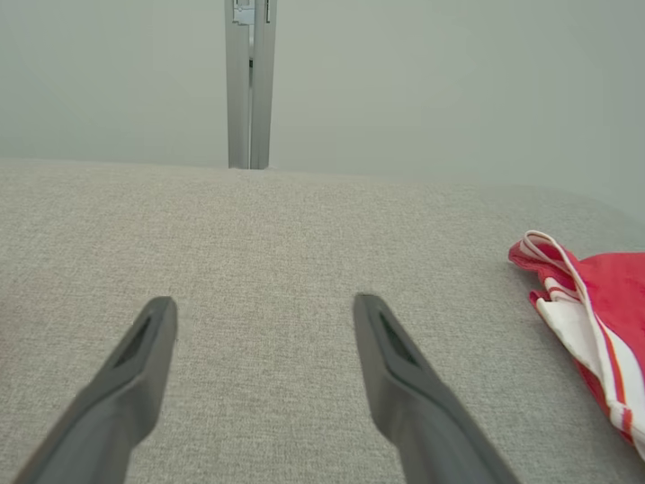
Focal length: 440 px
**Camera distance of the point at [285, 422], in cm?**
About 20.0 cm from the camera.

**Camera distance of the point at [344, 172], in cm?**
About 81.1 cm from the camera.

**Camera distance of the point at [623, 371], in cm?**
About 22.6 cm from the camera.

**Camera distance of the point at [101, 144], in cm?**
About 73.8 cm from the camera.

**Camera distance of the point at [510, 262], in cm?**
About 34.3 cm from the camera.

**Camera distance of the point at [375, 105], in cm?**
About 75.7 cm from the camera.

